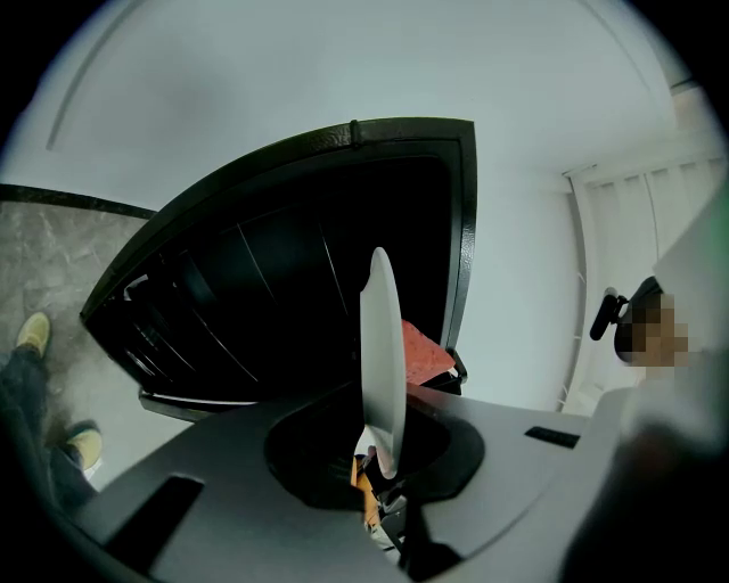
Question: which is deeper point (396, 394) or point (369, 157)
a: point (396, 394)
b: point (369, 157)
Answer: b

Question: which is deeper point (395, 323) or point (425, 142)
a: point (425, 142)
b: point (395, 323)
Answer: a

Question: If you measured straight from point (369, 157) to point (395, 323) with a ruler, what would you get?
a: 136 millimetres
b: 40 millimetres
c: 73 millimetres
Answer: a

